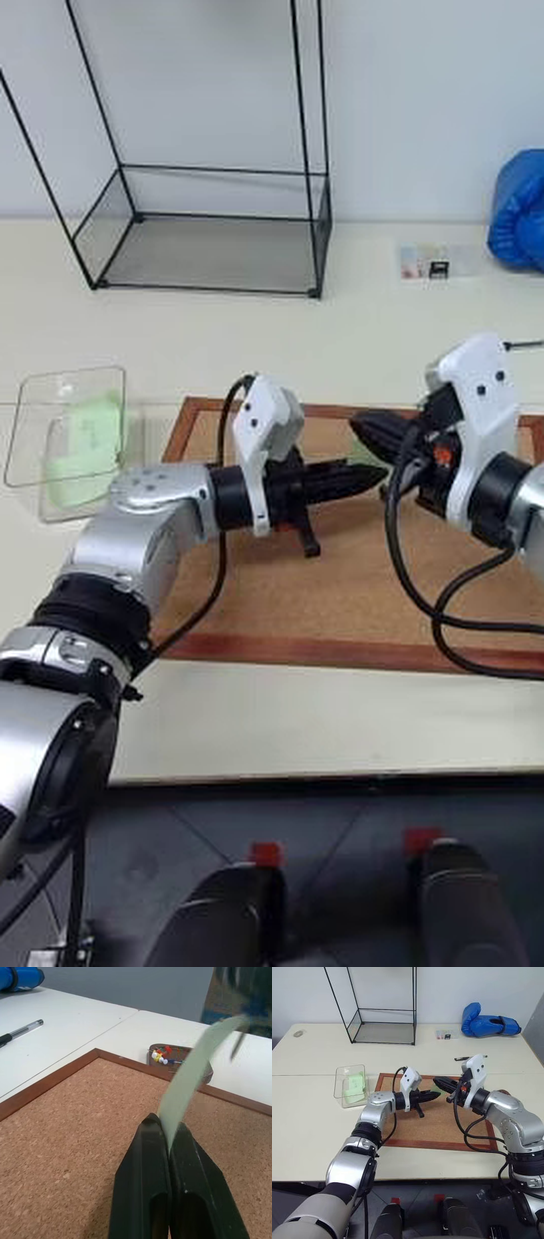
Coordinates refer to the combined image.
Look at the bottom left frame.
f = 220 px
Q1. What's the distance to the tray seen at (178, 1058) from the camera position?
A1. ~0.321 meters

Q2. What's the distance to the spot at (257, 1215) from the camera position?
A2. ~0.142 meters

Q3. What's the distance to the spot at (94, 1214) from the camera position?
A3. ~0.133 meters

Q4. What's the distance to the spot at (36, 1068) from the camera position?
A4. ~0.279 meters

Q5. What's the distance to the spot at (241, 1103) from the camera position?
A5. ~0.242 meters

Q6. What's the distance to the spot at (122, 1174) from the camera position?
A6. ~0.064 meters

